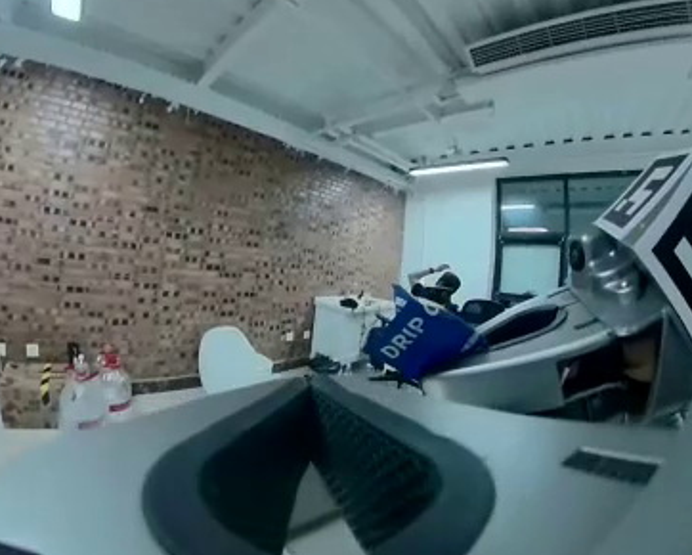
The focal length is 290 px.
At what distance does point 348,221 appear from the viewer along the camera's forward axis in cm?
466.5

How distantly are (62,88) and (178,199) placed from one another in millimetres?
1631

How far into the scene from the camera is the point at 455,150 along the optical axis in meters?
4.572

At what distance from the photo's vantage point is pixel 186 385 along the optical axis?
9.842 ft

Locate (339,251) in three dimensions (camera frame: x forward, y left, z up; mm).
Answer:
(4584, 102, 408)

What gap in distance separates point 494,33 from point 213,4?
245.8 cm

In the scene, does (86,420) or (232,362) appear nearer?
(86,420)

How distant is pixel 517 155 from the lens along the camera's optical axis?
13.985ft

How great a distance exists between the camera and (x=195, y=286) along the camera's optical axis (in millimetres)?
2946

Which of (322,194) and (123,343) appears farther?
(322,194)

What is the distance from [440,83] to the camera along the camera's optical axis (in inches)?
93.26

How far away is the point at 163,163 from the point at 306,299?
2627mm

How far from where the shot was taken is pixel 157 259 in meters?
2.579

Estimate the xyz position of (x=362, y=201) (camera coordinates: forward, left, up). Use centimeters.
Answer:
(486.2, -29.5, 129.8)

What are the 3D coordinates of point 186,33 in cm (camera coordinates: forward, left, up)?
(194.3, 155.0, 235.9)

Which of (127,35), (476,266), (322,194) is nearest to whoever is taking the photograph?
(127,35)

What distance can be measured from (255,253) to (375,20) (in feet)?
9.317

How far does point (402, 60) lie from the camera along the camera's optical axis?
236.3 cm

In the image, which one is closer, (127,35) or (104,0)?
(104,0)

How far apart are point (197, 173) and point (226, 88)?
1124mm

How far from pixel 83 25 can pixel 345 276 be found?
4.816m

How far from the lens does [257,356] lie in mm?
2966

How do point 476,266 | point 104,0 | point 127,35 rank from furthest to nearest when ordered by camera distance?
point 476,266 > point 127,35 > point 104,0
